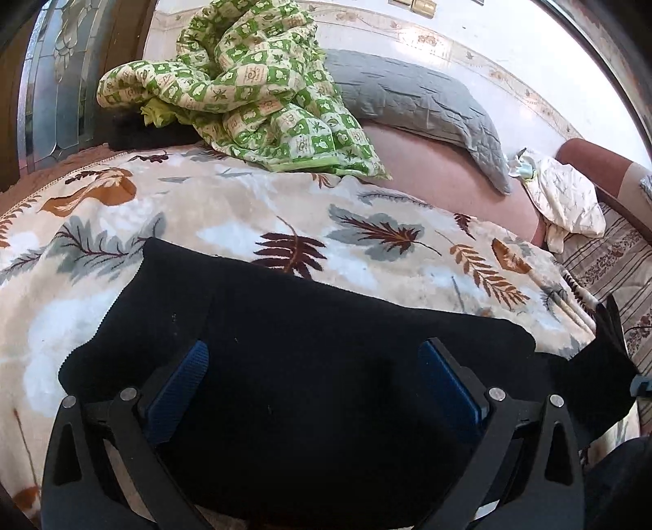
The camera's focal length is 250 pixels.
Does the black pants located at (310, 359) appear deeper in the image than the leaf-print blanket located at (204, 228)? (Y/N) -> N.
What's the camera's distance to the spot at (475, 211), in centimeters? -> 56.6 cm.
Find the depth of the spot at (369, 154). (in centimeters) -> 46.0 cm.
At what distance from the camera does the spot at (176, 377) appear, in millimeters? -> 77 mm.
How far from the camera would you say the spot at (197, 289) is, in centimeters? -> 12.8 cm.
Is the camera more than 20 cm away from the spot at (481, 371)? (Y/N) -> N.
